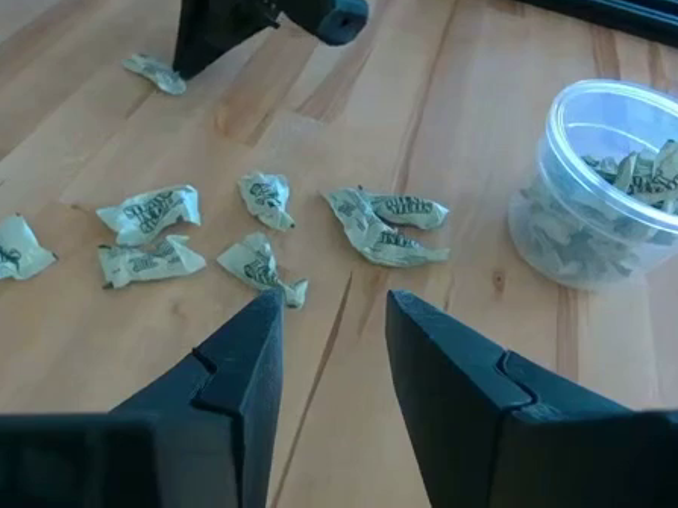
> How far is the translucent cup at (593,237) in front of your fingers, counting only the direction they point?
(a) 139 mm
(b) 77 mm
a
> To get my fingers lined up with the translucent cup, which way and how far do I move sideways?
(a) 140 mm right
(b) 140 mm left
a
